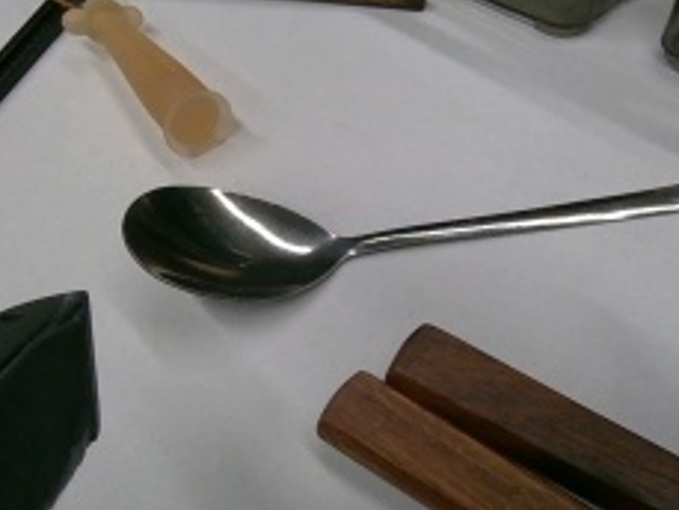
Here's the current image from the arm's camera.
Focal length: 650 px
**How far does the metal spoon @ <300, 247> lie from the point of view of this shot? Tell me briefly.**
15 cm.

**Work out how far the wooden handles @ <538, 469> is from the metal spoon @ <300, 247>. Tell me briefly.**
About 7 cm.

**Estimate the camera's range to the spot at pixel <292, 348>. Answer in a sentence.**
I'd estimate 14 cm.

**closer to camera: the wooden handles @ <538, 469> or the spot at pixel <72, 265>? Answer in a sentence.**
It looks like the wooden handles @ <538, 469> is nearer.

**The spot at pixel <511, 389> is how far from the camera? Tell me briefly.**
About 12 cm from the camera.

**Out of the spot at pixel <437, 206> and the spot at pixel <256, 475>, which one is the farther away? Tell me briefly.**
Farther: the spot at pixel <437, 206>

**depth of the spot at pixel <618, 339>
Tell me briefly.**
Around 14 cm.

**What's the length of the vector from the spot at pixel <618, 339> to the spot at pixel <511, 389>? Tell me briefly.**
approx 3 cm

